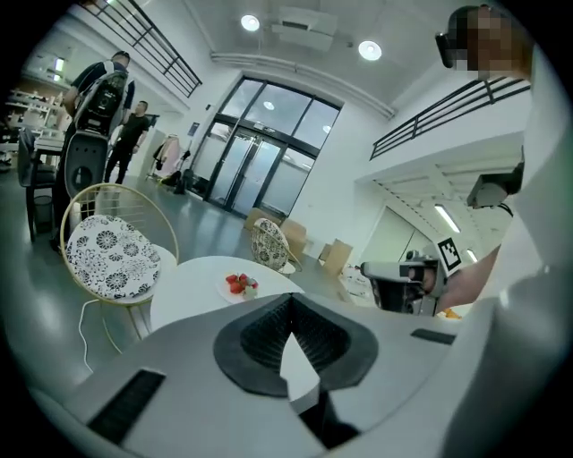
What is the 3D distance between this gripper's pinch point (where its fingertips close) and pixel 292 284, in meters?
0.476

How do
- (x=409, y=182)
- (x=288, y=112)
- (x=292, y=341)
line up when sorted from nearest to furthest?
(x=292, y=341)
(x=409, y=182)
(x=288, y=112)

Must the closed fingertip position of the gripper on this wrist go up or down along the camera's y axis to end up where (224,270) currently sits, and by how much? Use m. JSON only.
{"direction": "down", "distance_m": 0.095}

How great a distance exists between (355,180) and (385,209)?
1.408 m

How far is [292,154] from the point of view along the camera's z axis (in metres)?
3.652

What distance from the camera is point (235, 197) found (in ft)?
12.654

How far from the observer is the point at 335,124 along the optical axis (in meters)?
3.249

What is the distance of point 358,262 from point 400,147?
10.748 ft

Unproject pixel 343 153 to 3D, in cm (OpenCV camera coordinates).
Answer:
(155.9, -208.3, 335.8)

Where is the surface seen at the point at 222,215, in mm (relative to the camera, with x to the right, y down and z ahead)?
(-1828, -340, 3543)

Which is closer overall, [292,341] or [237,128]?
[292,341]

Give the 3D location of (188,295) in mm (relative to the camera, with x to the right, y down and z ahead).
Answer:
(-240, 166, 262)

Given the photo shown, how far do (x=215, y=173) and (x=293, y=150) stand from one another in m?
2.459

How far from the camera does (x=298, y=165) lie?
12.132 ft

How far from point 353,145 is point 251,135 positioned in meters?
3.037

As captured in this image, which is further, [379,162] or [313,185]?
[313,185]

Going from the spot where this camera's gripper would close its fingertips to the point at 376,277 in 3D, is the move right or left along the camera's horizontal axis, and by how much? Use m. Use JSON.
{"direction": "right", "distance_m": 0.136}

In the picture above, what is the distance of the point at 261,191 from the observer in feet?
12.491

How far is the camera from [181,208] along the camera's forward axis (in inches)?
100.95

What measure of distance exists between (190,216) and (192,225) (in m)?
0.466

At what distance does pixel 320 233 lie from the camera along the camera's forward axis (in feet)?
12.066

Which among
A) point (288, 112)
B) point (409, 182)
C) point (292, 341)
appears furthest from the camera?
point (288, 112)

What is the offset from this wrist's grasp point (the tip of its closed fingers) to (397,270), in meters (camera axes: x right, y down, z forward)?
(0.168, 0.016, 0.065)

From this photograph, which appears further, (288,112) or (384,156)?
(288,112)

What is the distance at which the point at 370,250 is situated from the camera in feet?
12.540

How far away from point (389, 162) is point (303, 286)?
2.763 m

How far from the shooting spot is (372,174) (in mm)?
2727
